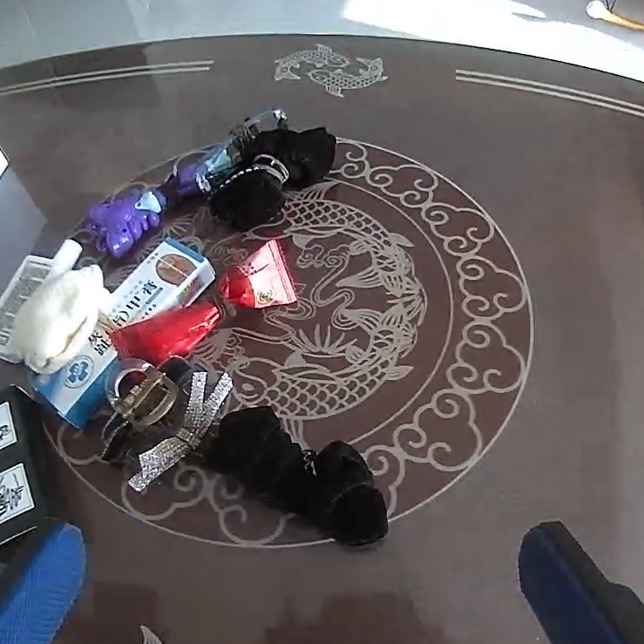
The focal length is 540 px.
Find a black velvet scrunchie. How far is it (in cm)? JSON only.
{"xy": [329, 487], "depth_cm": 26.4}
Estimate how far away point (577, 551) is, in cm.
9.5
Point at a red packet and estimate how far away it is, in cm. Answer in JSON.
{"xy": [261, 282], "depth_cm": 33.9}
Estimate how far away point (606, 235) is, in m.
0.360
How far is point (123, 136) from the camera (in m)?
0.470
